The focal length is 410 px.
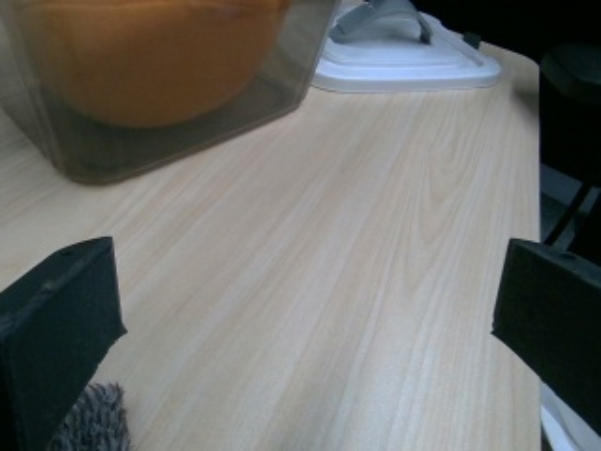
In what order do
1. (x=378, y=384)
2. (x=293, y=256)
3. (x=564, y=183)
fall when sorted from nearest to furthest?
(x=378, y=384), (x=293, y=256), (x=564, y=183)

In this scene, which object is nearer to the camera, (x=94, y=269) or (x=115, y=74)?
(x=94, y=269)

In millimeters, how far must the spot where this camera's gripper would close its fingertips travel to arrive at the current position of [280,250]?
107

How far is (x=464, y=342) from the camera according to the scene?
0.205m

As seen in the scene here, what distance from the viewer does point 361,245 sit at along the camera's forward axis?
236mm

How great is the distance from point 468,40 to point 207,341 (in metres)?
0.483

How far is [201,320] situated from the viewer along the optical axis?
0.597 ft

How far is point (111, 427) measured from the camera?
0.444ft

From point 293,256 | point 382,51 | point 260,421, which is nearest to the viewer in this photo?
point 260,421

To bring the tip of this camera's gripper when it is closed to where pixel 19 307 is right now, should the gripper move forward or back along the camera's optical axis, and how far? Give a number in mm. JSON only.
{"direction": "back", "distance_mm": 54}

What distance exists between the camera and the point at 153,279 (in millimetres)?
191

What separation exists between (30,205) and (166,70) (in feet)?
0.329

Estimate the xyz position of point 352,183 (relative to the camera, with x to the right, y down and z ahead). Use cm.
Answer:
(3.3, -2.8, 27.3)

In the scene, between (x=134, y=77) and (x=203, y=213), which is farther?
(x=203, y=213)

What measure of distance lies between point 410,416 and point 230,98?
19.9cm

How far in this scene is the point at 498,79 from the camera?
17.36 inches

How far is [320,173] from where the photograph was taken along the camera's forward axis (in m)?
0.273

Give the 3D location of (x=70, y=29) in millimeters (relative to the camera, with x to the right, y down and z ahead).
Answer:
(-93, -80, 158)

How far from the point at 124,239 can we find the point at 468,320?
0.181 m

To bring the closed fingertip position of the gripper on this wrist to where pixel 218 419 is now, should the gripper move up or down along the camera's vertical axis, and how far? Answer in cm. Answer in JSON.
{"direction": "down", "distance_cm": 6.8}

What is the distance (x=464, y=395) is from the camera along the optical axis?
186 millimetres

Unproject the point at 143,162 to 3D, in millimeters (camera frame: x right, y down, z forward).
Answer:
(-92, -37, 233)

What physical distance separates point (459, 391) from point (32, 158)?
257 mm

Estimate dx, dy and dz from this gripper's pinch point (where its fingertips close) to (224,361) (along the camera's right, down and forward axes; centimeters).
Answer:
(-3.4, 5.0, 5.7)

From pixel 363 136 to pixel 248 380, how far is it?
20.9cm

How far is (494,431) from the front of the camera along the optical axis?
17.7 cm

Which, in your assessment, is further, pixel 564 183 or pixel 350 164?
pixel 564 183
